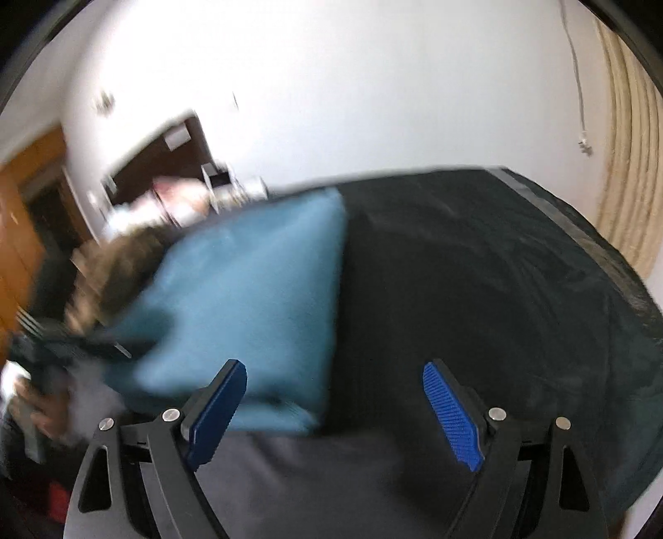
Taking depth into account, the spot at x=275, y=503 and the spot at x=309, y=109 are 116.0 cm apart.
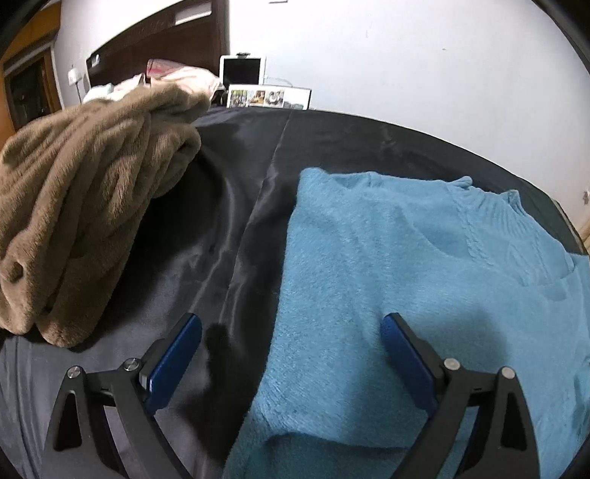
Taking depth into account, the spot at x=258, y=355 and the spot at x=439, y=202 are 18.9 cm apart.
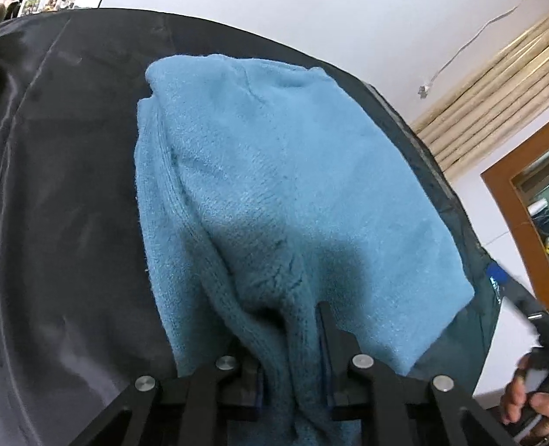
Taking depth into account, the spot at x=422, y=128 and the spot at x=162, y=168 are 143.0 cm apart.
